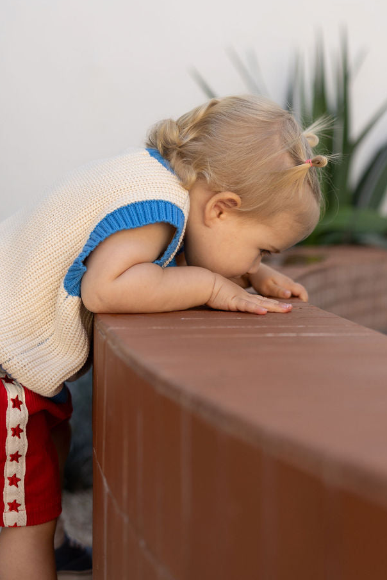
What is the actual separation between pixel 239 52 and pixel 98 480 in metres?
2.85

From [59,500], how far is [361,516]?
907 millimetres

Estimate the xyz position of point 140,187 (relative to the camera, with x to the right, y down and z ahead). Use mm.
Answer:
(-77, -149, 1127)

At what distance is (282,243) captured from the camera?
1.32m

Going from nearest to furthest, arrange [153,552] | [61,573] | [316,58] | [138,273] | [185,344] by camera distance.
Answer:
[153,552], [185,344], [138,273], [61,573], [316,58]

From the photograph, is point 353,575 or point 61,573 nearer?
point 353,575

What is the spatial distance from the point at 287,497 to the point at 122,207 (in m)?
0.73

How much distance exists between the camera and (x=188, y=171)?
4.04ft

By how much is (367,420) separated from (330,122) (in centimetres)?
287

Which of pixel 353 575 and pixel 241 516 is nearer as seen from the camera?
pixel 353 575

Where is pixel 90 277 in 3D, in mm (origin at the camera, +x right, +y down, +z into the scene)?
(-142, -17, 1062)

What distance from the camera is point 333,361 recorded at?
2.32 ft

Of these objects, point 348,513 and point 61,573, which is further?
point 61,573

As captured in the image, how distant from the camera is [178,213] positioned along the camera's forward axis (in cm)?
115

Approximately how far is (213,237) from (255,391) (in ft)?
2.39

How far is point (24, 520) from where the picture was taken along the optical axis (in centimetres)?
117

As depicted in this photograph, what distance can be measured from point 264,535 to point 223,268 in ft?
2.83

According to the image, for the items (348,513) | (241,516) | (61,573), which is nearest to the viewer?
(348,513)

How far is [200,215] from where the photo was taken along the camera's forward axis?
4.11 feet

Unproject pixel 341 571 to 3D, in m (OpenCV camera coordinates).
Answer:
(0.08, 0.14, 0.40)

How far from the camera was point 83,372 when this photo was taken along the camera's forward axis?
124cm

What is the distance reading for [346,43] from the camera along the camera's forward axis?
3.65 metres

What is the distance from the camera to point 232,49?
11.2 ft
